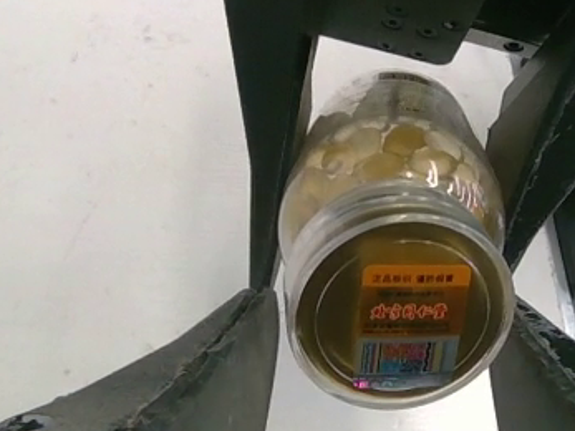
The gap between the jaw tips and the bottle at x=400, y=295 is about 4.1 centimeters.
